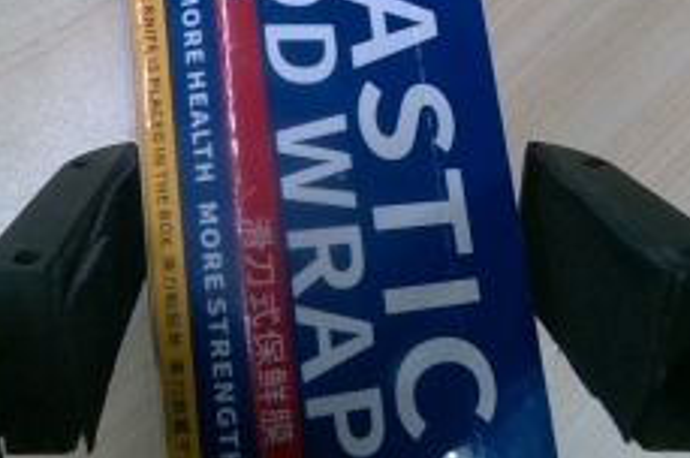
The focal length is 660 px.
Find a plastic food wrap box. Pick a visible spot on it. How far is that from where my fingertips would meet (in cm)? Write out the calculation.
Where the fingertips would meet: at (324, 191), depth ≈ 11.4 cm
Plastic food wrap box: at (351, 372), depth ≈ 7.7 cm
Ahead = object depth − fingertip depth = 7.7 − 11.4 = -3.7 cm
Right of the fingertips ≈ 0.0 cm
Down from the fingertips ≈ 1.9 cm
Distance = √(ahead² + right² + down²) = √((-3.7)² + 0.0² + 1.9²) = 4.2 cm
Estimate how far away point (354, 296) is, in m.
0.079
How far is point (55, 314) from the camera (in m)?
0.067
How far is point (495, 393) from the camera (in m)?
0.080
